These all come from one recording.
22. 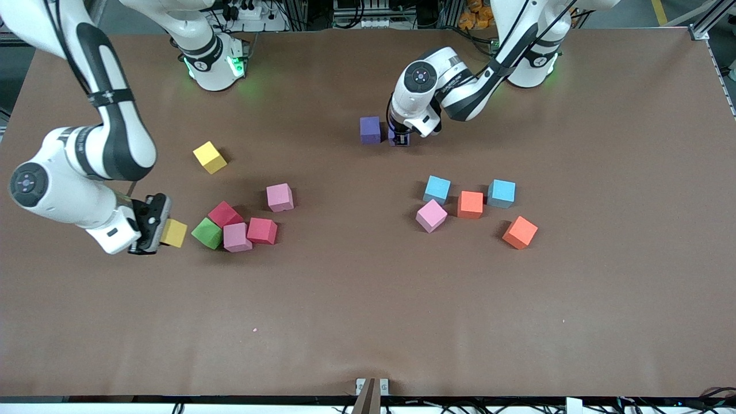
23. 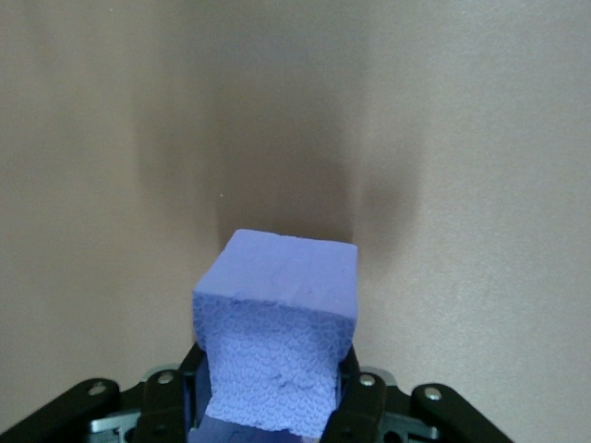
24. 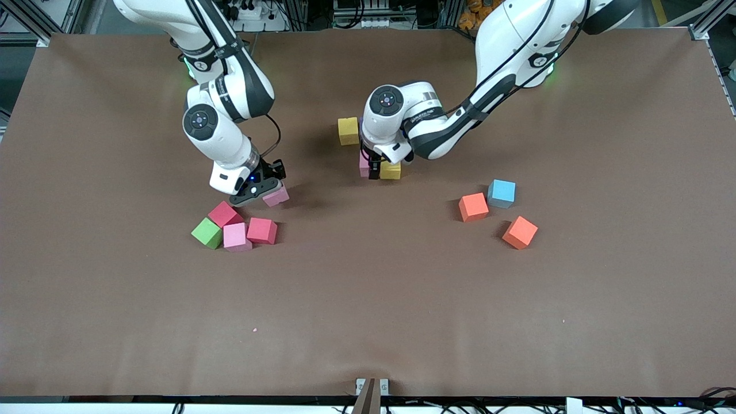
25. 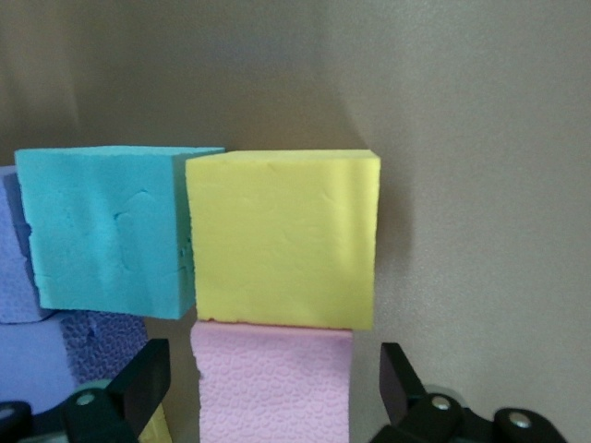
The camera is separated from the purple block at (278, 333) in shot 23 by 5 inches.
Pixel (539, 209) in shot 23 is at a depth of 6 inches.
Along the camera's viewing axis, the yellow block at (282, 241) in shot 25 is 5 inches out.
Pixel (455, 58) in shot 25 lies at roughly 6 inches from the camera.
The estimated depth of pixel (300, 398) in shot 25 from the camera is 5 inches.
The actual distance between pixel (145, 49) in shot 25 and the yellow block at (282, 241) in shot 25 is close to 5 inches.
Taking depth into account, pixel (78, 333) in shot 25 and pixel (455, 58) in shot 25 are 8 inches apart.
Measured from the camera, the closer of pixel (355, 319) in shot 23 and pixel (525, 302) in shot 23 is pixel (355, 319) in shot 23.
